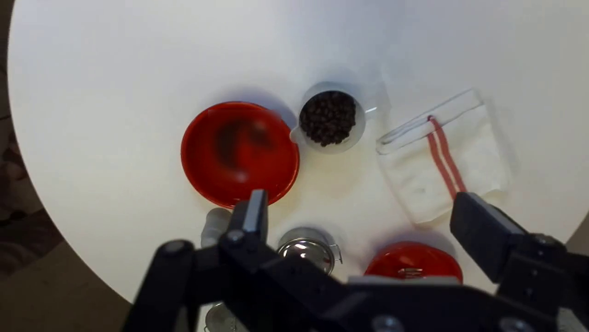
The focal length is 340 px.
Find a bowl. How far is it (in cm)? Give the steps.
Location: (238, 148)
Endpoints: (181, 160), (297, 147)
Size in the image = √((297 - 181)² + (160 - 147)²) = 117 px
Actual size ≈ 16.7 cm
Distance = focal length · actual size / size in the image = 340 · 16.7 / 117 = 48.5 cm
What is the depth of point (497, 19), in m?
0.443
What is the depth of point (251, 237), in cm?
11.7
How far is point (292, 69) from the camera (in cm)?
47.1
